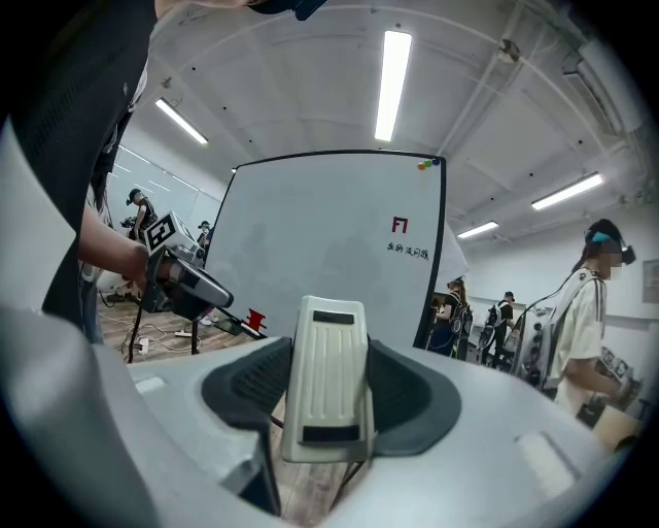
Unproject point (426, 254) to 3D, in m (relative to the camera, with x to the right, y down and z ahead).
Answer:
(0.326, -0.026, 0.470)

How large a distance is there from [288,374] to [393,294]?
468mm

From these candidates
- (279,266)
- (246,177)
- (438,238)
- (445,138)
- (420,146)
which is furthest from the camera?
(420,146)

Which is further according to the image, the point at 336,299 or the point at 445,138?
the point at 445,138

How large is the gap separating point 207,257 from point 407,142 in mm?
3123

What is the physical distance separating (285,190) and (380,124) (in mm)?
1624

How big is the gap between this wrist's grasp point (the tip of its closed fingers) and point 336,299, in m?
0.45

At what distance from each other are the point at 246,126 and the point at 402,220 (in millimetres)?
3764

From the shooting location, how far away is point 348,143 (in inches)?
98.69

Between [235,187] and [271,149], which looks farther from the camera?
[271,149]

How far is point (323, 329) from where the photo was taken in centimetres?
10.0

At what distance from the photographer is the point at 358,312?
108 millimetres

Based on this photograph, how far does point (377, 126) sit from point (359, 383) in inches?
86.59

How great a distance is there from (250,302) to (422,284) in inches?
28.32

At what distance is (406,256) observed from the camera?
491mm

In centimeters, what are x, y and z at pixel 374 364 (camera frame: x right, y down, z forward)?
(2.7, 6.1, 8.1)

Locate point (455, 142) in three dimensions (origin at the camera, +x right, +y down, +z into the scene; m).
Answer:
(1.912, -1.799, 1.611)

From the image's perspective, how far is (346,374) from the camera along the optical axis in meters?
0.08

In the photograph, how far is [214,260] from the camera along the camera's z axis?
0.81 m

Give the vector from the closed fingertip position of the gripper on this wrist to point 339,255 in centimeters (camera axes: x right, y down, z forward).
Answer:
(4.5, -7.8, 46.0)

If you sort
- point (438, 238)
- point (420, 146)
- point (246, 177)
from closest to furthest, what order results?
point (438, 238), point (246, 177), point (420, 146)

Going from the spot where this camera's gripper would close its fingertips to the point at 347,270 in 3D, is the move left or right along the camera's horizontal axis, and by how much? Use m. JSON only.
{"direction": "right", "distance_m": 0.073}

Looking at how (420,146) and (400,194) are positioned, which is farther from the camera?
(420,146)

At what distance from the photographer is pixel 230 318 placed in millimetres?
706

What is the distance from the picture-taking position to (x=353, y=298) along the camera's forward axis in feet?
1.73

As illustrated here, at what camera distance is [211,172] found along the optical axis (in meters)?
3.56

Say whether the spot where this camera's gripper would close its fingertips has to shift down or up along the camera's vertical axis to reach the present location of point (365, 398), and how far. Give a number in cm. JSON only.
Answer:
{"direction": "down", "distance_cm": 2.9}
